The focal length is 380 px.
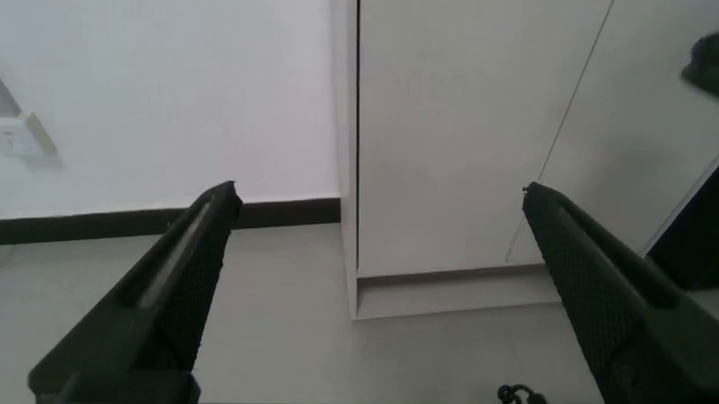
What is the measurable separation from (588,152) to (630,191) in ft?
0.34

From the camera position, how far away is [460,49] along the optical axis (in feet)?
1.13

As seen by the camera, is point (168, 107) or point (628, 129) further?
point (168, 107)

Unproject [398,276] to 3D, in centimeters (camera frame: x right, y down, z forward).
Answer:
(6.7, 12.9, 65.8)

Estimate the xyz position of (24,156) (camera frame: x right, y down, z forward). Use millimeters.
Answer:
(-558, -76, 620)

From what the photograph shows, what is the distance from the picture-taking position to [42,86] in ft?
1.83

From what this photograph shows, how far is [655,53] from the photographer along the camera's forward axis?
37.3 centimetres

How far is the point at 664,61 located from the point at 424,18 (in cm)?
25.2

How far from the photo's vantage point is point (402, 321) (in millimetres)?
621

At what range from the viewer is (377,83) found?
1.159 feet

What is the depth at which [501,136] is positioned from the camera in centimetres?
41.2

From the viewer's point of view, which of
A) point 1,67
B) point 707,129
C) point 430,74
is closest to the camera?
point 430,74

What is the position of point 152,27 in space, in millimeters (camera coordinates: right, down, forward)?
(-290, -244, 530)

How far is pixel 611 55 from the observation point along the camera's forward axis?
0.37m

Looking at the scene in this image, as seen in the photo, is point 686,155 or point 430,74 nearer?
point 430,74

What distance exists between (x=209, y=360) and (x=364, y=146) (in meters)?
0.41

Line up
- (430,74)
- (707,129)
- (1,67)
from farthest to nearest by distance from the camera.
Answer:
(1,67), (707,129), (430,74)

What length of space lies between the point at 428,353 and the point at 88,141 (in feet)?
2.12

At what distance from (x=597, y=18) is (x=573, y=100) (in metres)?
0.08

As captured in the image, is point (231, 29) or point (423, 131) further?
point (231, 29)

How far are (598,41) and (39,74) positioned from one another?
718 mm

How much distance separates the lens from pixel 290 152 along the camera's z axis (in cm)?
67.5

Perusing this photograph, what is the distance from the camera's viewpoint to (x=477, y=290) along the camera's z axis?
64.3 centimetres
